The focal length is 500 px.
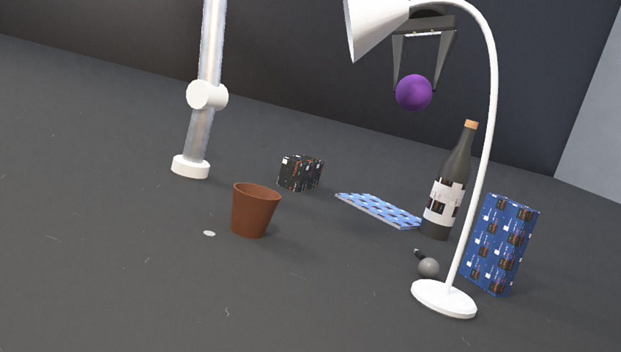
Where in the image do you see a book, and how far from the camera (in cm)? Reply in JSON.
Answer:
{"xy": [381, 210], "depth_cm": 132.8}

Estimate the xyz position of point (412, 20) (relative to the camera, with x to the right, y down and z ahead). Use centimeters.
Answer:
(19.8, -30.1, 96.8)

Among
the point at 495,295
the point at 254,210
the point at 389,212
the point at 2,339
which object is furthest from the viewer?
the point at 389,212

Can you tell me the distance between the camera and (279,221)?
1029 millimetres

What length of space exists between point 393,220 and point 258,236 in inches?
18.83

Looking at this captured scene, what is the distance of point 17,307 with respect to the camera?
512mm

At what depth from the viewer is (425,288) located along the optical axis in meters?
0.84

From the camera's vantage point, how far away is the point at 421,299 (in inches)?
31.91

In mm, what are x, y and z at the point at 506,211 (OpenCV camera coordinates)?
(373, 68, 950)

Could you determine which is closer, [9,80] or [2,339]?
[2,339]

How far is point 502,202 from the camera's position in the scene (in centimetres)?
96.0

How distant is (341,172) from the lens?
1.75m

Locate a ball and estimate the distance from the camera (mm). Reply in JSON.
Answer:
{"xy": [428, 268], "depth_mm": 920}

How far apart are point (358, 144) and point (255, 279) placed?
2035 millimetres

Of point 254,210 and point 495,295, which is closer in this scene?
point 254,210

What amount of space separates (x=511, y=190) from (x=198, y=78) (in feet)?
6.62

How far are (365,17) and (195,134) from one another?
0.57m

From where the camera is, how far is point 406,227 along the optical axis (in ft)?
4.09

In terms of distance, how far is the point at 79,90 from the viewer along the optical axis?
1.88m

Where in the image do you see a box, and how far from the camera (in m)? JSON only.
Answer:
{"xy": [498, 244], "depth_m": 0.955}
